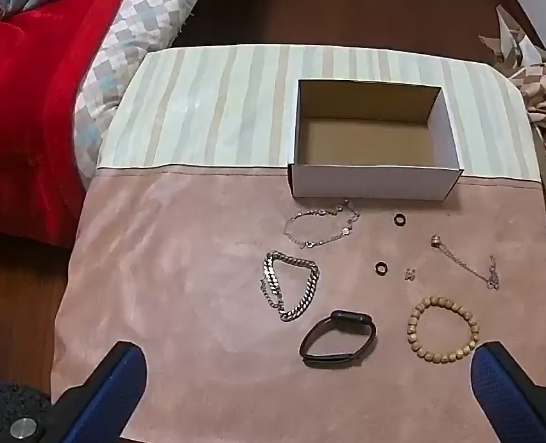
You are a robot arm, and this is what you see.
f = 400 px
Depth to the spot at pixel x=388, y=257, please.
I'd say 15.8 inches.
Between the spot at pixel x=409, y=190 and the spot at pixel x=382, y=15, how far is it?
I get 43.1 inches.
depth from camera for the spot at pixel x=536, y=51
It's roughly 32.5 inches from the lens.
